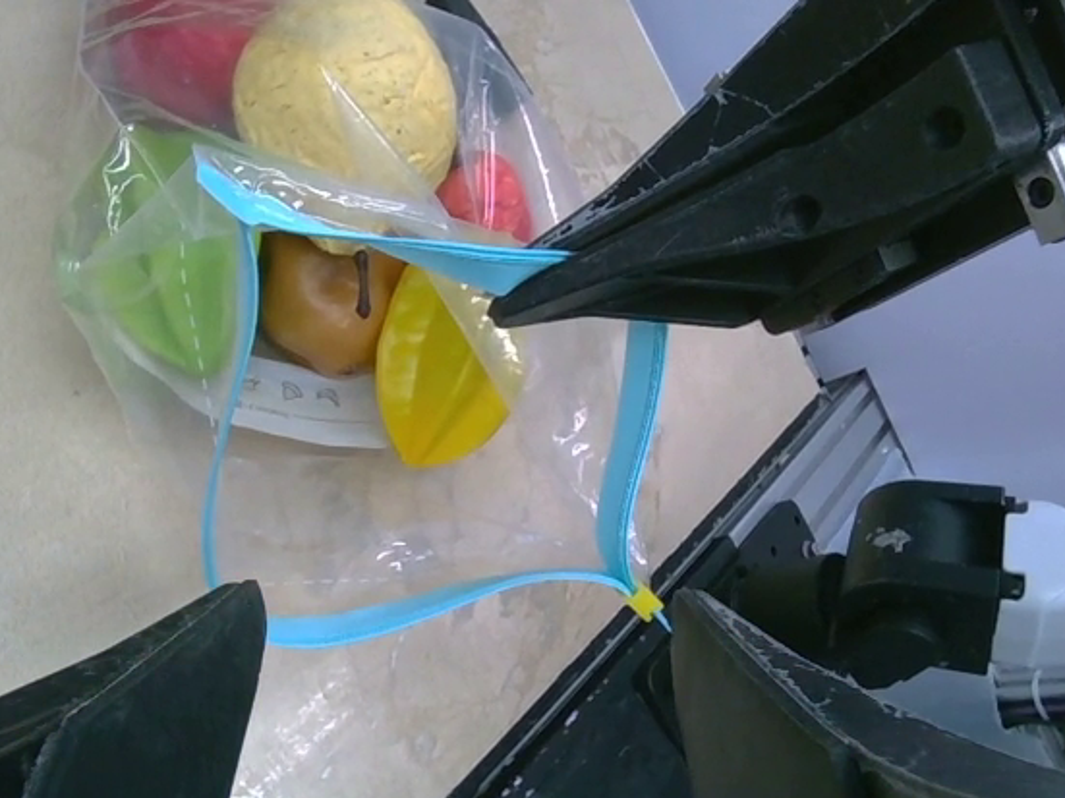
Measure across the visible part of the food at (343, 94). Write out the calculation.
Real size ≈ 6.9 cm
Opposite edges: (234, 94), (455, 94)
Size in the image = 455 - 234 = 221 px
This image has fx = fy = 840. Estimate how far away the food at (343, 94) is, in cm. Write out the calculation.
Depth = focal length × real size / size in the image = 840 × 6.9 / 221 = 26.2 cm
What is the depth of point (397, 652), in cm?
34.1
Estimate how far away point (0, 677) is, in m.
0.249
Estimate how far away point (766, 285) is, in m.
0.219
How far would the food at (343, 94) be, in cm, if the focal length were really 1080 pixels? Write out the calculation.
Depth = focal length × real size / size in the image = 1080 × 6.9 / 221 = 33.7 cm
